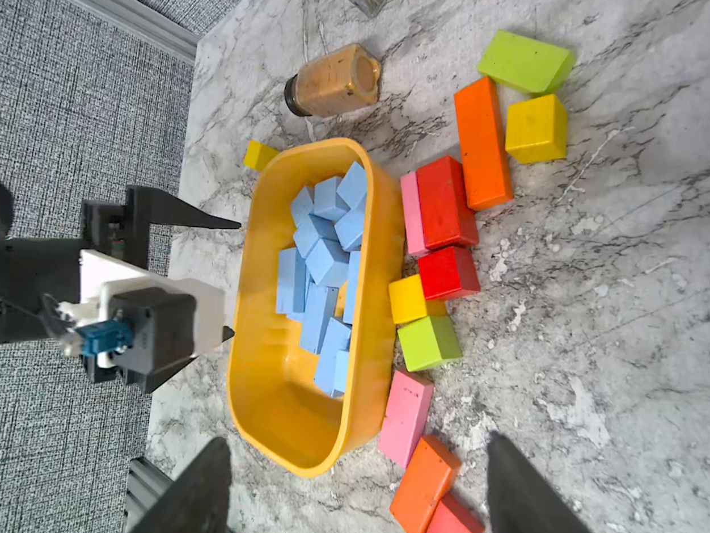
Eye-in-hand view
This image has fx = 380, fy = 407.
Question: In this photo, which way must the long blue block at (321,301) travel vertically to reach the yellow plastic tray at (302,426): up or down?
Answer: down

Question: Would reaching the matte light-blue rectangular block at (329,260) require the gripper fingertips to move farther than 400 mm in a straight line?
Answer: No

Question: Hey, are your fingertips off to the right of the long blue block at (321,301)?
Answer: Yes

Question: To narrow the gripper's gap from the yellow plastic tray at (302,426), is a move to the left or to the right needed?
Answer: left

